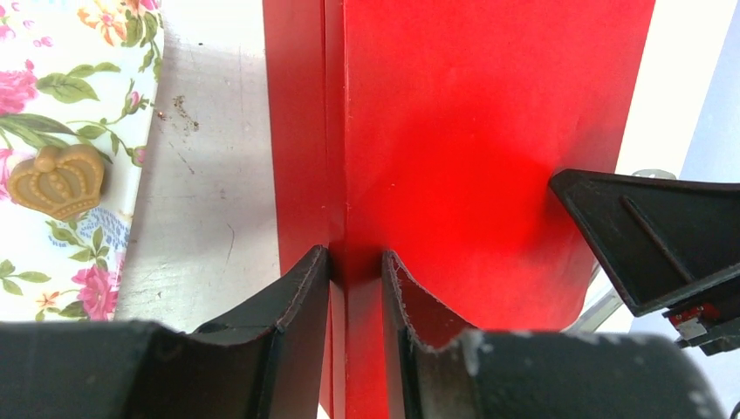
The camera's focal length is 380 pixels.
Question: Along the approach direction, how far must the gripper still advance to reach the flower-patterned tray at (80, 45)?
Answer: 4.3 cm

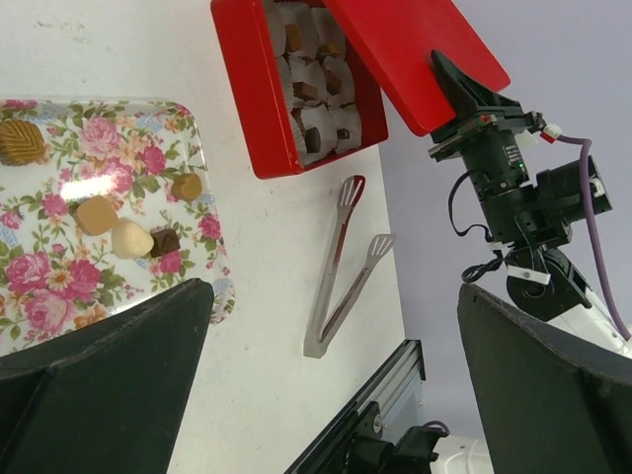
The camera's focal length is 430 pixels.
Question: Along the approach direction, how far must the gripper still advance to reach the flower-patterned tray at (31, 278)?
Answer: 8.3 cm

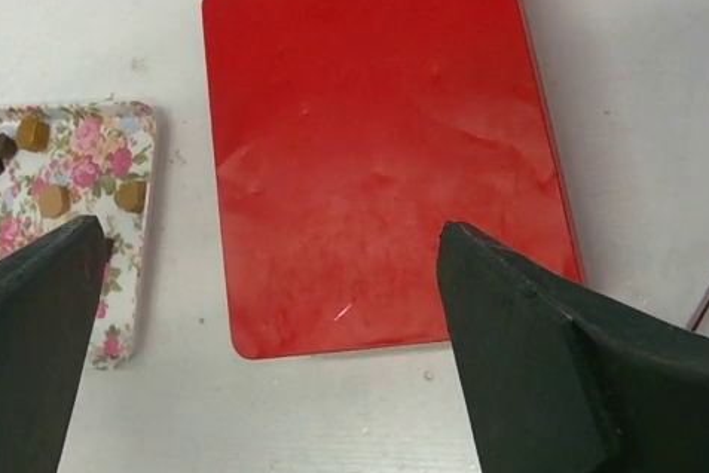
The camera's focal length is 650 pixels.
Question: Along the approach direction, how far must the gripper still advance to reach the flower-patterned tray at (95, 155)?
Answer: 27.2 cm

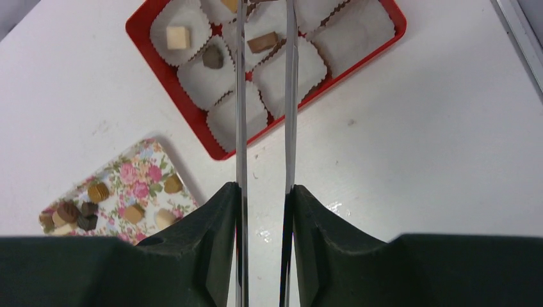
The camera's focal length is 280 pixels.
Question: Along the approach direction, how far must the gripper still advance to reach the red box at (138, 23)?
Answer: 24.9 cm

